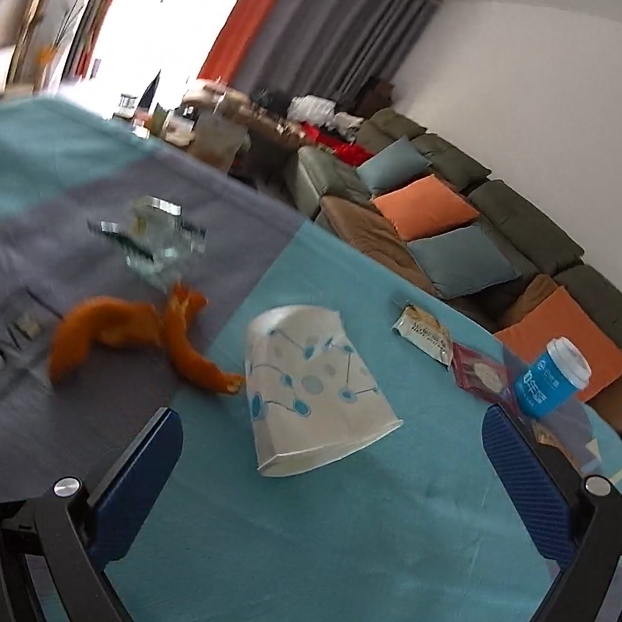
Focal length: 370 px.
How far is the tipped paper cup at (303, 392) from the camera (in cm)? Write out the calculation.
Physical span ~ 7.4 cm
Endpoints: (264, 311), (337, 461)
Span in the image = sqrt((337 - 264)**2 + (461 - 311)**2) = 167 px
Depth = focal length * physical span / span in the image = 370 * 7.4 / 167 = 16.4 cm
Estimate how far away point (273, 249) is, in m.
0.29
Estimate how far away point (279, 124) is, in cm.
222.2
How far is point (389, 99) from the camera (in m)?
3.11
